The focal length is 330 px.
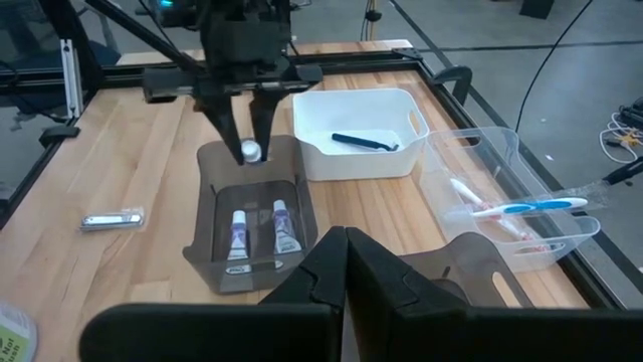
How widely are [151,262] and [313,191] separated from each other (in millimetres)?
240

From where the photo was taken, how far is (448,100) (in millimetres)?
658

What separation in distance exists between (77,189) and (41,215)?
57mm

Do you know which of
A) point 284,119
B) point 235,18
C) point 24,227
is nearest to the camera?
point 235,18

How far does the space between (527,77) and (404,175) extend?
9.154 feet

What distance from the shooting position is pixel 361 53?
81.3 cm

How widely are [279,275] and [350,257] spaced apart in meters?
0.29

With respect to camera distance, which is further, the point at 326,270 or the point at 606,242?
the point at 606,242

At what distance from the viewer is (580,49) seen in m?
3.04

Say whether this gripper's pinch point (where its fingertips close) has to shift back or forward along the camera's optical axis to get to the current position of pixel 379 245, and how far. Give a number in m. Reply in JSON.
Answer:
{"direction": "back", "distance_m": 0.021}

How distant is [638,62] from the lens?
283.3cm

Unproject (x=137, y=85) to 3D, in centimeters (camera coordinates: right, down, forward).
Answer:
(-40.5, -21.5, 72.0)

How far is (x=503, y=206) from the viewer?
0.42 meters

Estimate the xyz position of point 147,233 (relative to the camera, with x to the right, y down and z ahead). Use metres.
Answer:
(-0.234, 0.070, 0.441)

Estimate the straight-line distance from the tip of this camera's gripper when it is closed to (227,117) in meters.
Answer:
0.25

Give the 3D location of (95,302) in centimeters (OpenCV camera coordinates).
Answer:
(-25.7, 13.9, 37.2)

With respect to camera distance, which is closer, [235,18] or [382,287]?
[382,287]

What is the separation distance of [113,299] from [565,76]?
11.150 ft

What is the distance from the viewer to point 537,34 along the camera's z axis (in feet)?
10.82

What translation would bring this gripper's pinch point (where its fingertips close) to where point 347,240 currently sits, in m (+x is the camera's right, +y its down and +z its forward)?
(-0.002, -0.002, -0.018)

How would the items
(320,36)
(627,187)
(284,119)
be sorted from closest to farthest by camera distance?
(284,119) < (627,187) < (320,36)

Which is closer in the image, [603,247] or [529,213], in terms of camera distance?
[529,213]

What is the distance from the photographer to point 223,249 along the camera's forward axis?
1.377 feet

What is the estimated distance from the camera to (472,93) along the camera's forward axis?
8.045ft

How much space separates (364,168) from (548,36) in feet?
12.66

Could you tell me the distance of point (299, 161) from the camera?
1.506 ft

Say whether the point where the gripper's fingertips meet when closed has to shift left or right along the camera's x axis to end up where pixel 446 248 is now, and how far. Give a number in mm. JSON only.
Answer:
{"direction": "right", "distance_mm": 132}
